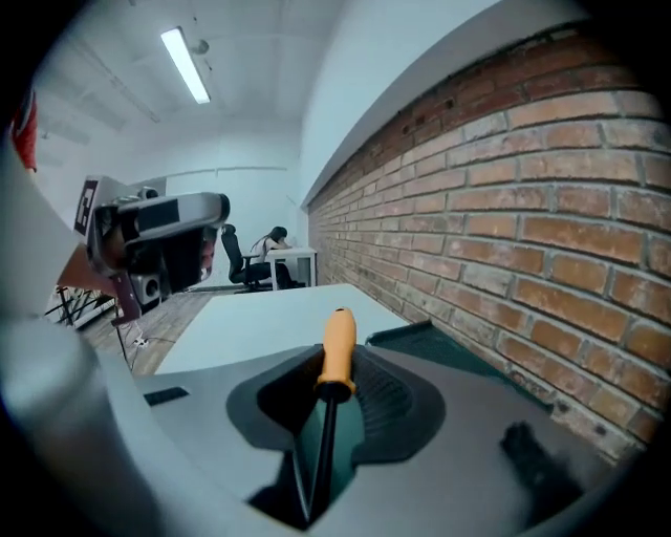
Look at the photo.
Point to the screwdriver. (336, 356)
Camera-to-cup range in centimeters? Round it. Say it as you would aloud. cup not visible
